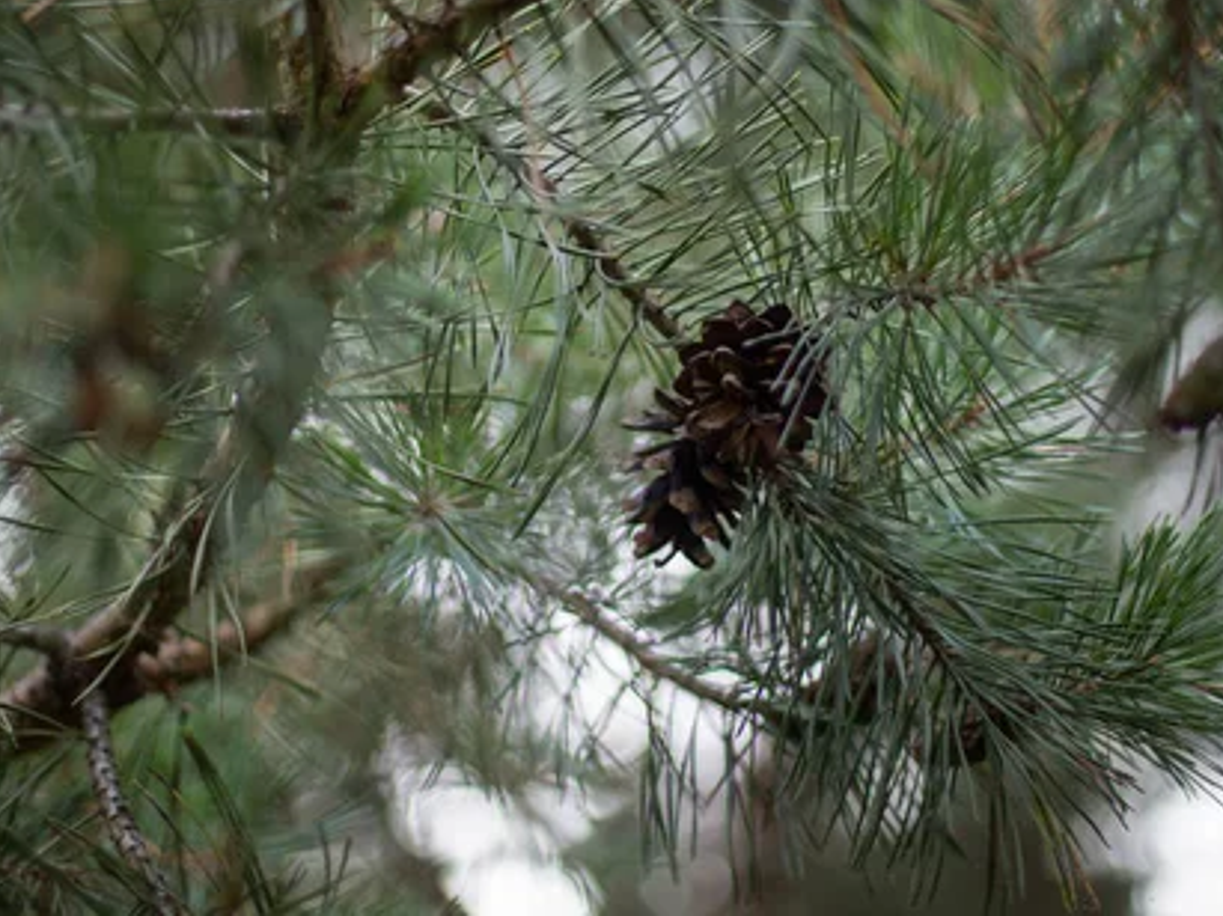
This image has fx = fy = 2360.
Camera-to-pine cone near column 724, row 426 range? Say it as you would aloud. fifty-two centimetres
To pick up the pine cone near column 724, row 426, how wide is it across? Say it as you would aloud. three centimetres
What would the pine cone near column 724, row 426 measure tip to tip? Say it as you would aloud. six centimetres
